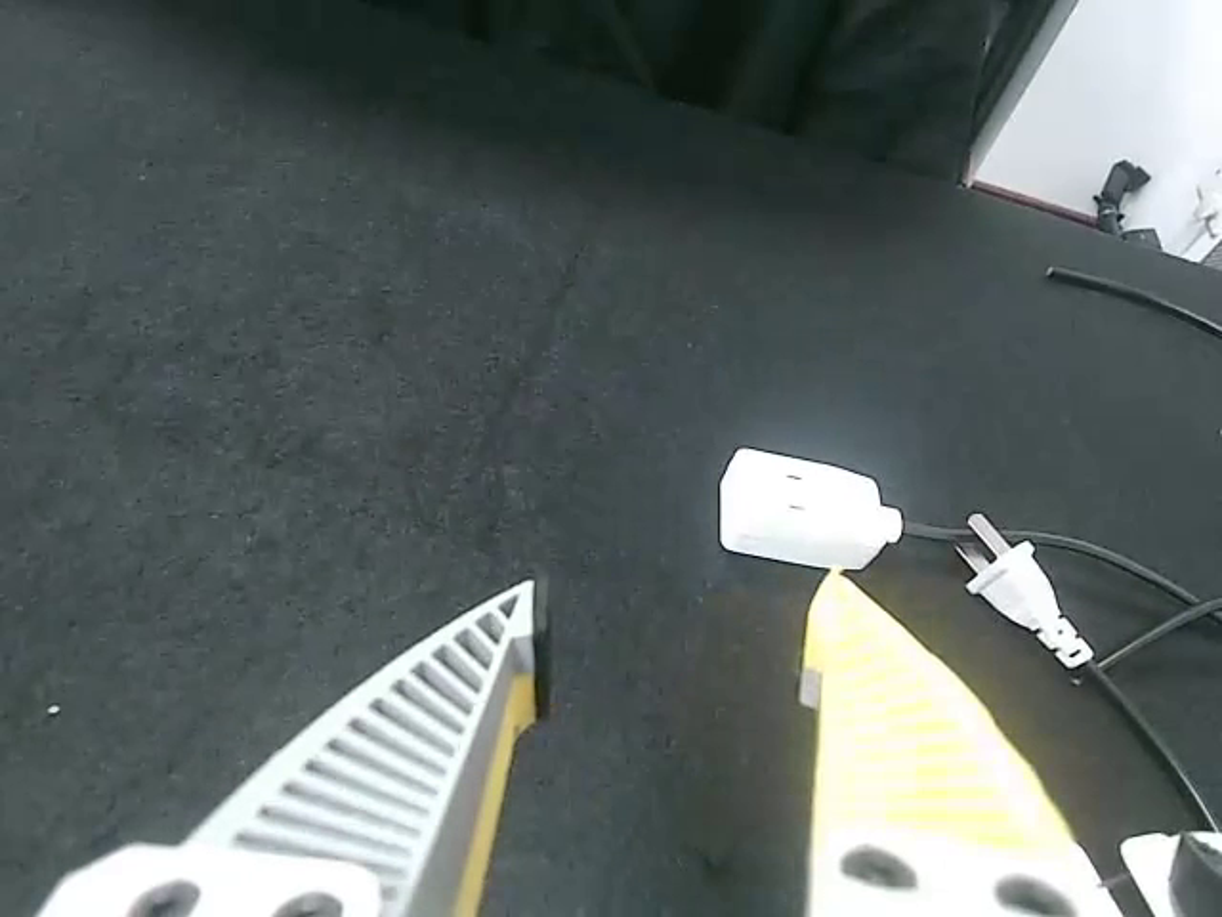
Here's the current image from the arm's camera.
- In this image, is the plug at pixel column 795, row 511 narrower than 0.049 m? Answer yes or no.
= Yes.
